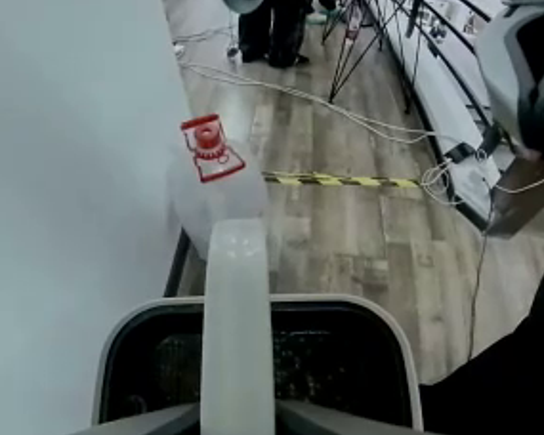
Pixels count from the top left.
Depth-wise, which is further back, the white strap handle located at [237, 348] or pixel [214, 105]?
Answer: pixel [214, 105]
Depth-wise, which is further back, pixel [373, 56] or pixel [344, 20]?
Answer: pixel [344, 20]
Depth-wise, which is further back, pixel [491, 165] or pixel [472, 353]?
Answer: pixel [491, 165]
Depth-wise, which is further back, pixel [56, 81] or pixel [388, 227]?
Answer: pixel [388, 227]
